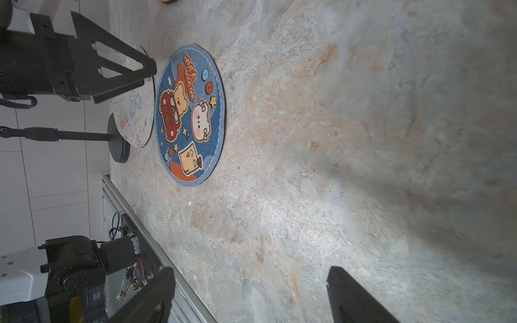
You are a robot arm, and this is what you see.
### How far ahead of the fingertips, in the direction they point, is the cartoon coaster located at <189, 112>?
20.2 cm

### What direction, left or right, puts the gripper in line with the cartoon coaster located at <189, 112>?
left

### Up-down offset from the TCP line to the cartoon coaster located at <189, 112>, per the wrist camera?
3.8 cm up

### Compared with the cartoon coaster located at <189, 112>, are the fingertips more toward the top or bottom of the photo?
bottom

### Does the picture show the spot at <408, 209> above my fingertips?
yes

